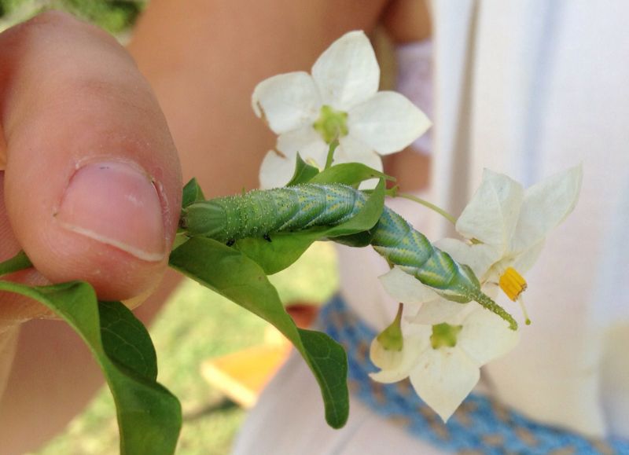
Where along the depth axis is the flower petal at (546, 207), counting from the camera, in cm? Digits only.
13.1
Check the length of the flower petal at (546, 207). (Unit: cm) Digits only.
1.4
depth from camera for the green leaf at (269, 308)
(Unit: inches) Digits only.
4.7
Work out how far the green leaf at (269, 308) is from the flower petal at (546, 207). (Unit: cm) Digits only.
3.8
